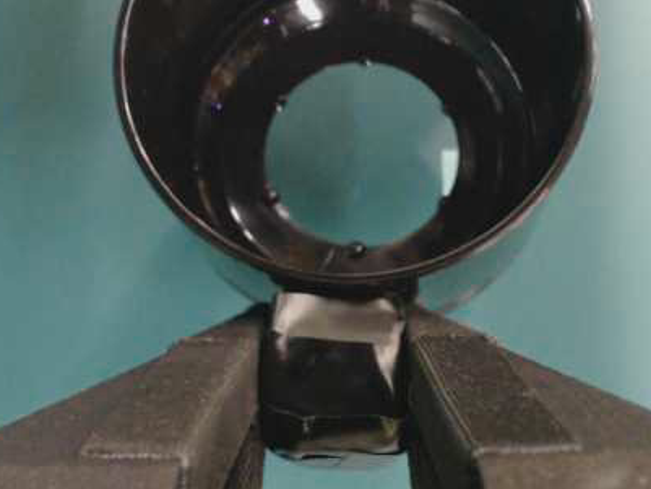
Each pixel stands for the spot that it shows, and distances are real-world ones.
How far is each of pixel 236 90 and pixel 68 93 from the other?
0.069 m

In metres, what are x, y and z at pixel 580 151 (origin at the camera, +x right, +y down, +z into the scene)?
(0.055, -0.020, 0.222)

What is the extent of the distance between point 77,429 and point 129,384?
0.012 m

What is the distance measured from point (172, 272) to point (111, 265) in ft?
0.044

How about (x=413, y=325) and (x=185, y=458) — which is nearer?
(x=185, y=458)

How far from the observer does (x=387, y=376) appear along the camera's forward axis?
0.417ft

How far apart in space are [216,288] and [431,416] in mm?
111

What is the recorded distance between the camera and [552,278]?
21.6cm

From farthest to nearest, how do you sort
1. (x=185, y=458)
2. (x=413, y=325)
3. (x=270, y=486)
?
(x=270, y=486) → (x=413, y=325) → (x=185, y=458)

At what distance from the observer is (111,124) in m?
0.230

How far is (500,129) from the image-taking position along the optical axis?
17.6cm

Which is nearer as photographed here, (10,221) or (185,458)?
(185,458)

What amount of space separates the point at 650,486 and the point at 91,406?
2.17 inches

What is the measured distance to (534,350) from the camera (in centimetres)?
21.2

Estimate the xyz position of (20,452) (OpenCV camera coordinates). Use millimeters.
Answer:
(-27, 18, 92)

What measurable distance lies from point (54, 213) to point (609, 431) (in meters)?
0.155

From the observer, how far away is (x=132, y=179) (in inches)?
8.92

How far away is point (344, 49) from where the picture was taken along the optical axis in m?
0.182

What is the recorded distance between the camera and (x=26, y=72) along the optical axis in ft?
0.768

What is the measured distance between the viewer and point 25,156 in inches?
9.02

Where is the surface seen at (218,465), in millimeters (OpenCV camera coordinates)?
(-11, 22, 104)

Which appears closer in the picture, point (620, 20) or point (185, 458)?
point (185, 458)

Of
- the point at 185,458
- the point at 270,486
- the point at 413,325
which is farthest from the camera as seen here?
the point at 270,486
